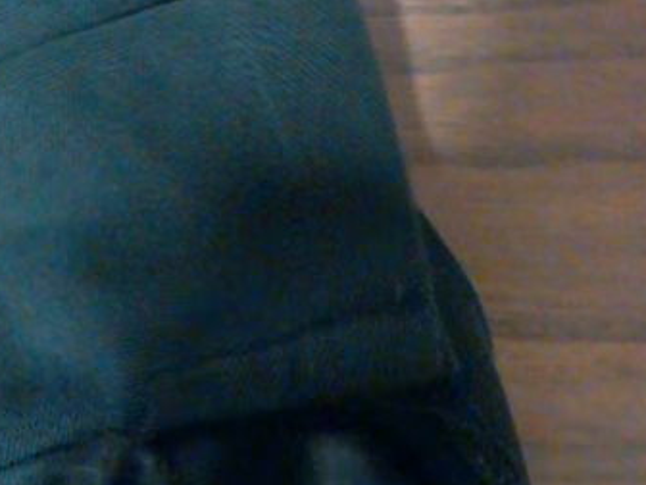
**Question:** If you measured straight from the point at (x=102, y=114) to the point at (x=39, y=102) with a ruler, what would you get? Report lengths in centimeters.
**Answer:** 1.2cm

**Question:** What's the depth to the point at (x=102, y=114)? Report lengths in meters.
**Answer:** 0.108m

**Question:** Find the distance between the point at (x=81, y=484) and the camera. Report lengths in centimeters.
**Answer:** 6.9cm

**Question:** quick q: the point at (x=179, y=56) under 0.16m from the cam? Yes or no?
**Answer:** yes

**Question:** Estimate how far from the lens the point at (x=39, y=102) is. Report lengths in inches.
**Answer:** 4.2in

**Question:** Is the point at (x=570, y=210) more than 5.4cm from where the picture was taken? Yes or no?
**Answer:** yes

